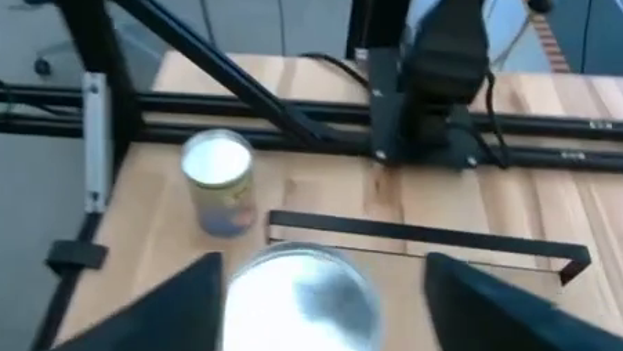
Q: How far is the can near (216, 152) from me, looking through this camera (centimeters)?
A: 43.2
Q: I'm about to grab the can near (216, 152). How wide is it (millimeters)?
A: 60
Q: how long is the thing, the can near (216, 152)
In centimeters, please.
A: 11.2
